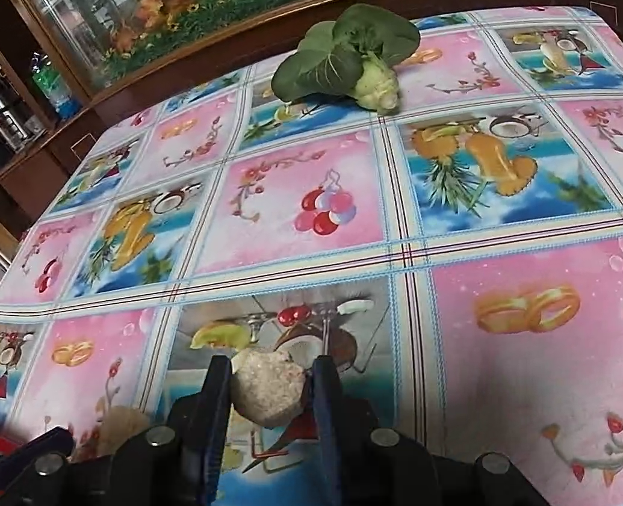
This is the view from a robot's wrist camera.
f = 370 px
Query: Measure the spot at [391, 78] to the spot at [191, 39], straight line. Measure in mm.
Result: 1039 mm
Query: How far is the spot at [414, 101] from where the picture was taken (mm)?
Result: 292 mm
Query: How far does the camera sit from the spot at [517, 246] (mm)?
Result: 168 mm
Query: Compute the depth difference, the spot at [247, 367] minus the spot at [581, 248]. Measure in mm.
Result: -34 mm
